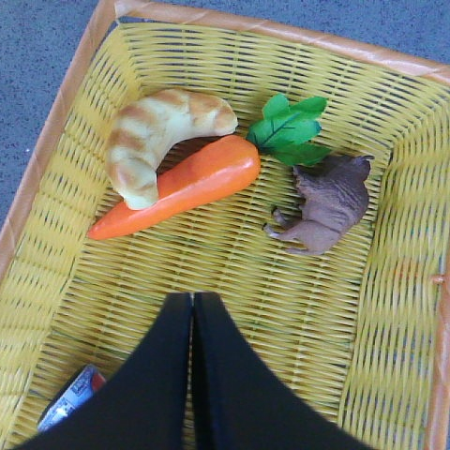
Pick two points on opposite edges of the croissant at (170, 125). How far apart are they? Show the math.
Actual size ≈ 10.0 cm
Opposite edges: (110, 180), (206, 94)
Size in pixels = √((206 - 110)² + (180 - 94)²) = 129 px
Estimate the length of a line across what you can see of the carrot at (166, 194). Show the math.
Actual size ≈ 14.2 cm
Opposite edges: (88, 234), (257, 150)
Size in pixels = √((257 - 88)² + (234 - 150)²) = 189 px
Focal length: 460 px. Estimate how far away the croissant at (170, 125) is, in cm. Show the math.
Depth = focal length × actual size / size in pixels = 460 × 10.0 / 129 = 35.7 cm
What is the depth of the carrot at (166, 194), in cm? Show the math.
Depth = focal length × actual size / size in pixels = 460 × 14.2 / 189 = 34.6 cm
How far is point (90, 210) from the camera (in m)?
0.357
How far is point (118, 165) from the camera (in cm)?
32.2
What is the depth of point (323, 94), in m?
0.360
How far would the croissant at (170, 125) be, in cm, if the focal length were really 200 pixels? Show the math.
Depth = focal length × actual size / size in pixels = 200 × 10.0 / 129 = 15.5 cm
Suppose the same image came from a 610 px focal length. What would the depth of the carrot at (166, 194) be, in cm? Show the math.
Depth = focal length × actual size / size in pixels = 610 × 14.2 / 189 = 45.8 cm
